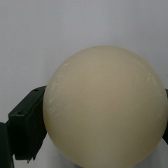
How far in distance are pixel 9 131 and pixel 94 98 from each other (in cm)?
3.9

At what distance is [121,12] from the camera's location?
11.6 centimetres

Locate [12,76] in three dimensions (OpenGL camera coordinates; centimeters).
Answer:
(-5.3, 0.6, -11.5)

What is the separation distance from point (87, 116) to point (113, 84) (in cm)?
1.7

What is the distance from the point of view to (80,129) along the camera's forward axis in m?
0.062

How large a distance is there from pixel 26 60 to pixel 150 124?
0.095 metres

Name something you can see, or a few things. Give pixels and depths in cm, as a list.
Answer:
- cream soap bar (105,105): 6.2 cm

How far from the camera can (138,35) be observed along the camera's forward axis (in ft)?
0.371

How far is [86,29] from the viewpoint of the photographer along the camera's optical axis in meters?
0.116

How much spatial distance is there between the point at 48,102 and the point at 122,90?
3.3 centimetres

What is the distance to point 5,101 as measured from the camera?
0.369ft

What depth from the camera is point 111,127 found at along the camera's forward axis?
0.202 feet

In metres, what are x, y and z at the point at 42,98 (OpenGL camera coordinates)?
(-0.022, -0.008, -0.080)

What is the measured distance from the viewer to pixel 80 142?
62 mm

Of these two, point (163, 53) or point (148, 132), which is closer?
point (148, 132)

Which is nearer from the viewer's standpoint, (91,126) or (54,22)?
(91,126)

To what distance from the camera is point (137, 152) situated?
0.063 meters

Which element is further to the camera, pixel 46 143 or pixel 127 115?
pixel 46 143
